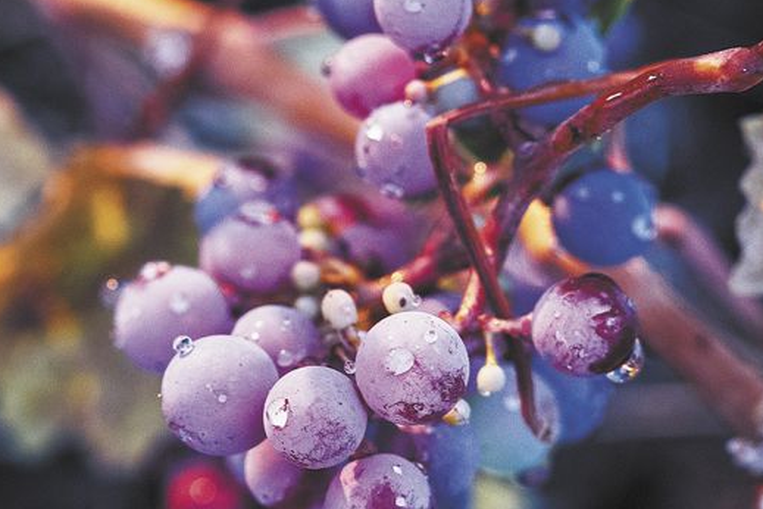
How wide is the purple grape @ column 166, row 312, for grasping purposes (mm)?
13 millimetres
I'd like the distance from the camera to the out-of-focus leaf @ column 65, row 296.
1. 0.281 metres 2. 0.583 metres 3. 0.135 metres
1
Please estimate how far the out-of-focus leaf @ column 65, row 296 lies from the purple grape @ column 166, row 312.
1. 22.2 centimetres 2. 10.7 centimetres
2
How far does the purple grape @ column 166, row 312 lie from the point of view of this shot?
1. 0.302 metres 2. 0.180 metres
2
